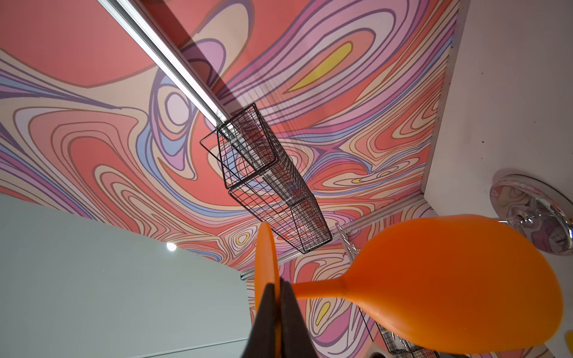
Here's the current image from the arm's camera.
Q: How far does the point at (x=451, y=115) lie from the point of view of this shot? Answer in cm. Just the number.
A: 47
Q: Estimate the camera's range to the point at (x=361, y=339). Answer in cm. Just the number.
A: 76
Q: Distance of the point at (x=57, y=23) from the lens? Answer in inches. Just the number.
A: 10
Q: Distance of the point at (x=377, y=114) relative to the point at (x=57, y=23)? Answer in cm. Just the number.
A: 61
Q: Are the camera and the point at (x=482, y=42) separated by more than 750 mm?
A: no
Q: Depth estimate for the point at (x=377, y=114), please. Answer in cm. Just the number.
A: 51
